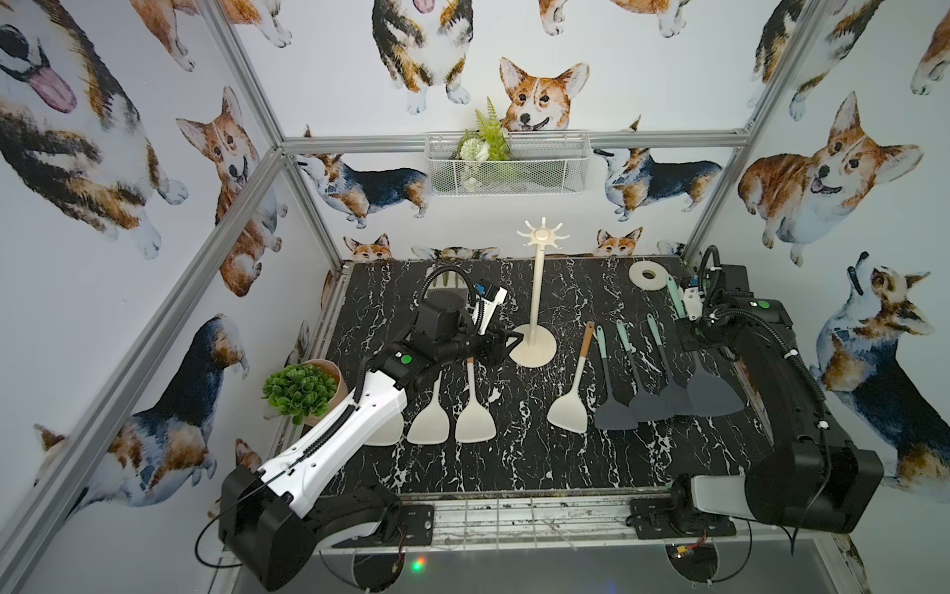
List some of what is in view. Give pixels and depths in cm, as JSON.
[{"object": "cream slotted turner wooden handle", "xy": [570, 412], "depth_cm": 88.9}, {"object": "grey turner mint handle", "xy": [642, 405], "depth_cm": 92.2}, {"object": "cream spoon wooden handle", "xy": [390, 433], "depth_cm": 84.5}, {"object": "cream spatula wooden handle", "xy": [432, 424], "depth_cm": 87.0}, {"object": "fern and white flower", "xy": [488, 142], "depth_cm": 83.1}, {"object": "white tape roll", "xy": [645, 274], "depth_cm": 119.0}]
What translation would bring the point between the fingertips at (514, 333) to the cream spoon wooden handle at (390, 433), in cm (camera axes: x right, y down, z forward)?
-27.9, 24.0, 10.7
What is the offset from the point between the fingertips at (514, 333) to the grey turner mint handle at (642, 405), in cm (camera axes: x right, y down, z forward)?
32.7, 20.0, 18.4
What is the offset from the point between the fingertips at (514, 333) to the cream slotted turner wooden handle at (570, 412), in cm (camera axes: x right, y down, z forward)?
14.1, 20.7, 15.1
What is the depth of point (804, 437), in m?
0.421
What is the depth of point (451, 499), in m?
0.803
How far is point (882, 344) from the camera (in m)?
0.656
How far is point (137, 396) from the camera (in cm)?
52.4
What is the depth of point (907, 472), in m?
0.615
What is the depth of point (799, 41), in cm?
77.8
